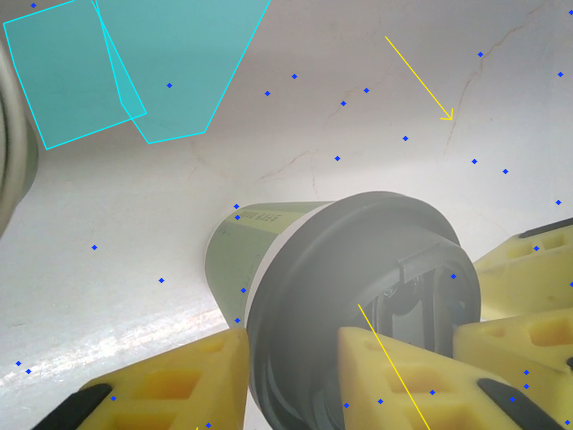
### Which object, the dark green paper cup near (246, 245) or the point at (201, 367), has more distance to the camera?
The dark green paper cup near (246, 245), by depth.

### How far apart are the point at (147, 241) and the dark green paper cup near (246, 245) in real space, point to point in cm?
7.3 centimeters or so.

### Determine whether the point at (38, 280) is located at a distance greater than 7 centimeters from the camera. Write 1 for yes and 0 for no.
1

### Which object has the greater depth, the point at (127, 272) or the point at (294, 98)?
The more distant is the point at (294, 98).

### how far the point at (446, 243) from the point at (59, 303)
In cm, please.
About 17.4 centimeters, straight-line.

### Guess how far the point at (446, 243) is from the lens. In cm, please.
Close to 10.3 centimeters.

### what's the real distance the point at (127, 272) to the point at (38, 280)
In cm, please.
It comes to 3.9 centimeters.

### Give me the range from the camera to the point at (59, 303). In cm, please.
Maybe 16.9 centimeters.

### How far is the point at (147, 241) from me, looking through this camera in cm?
18.4 centimeters or so.

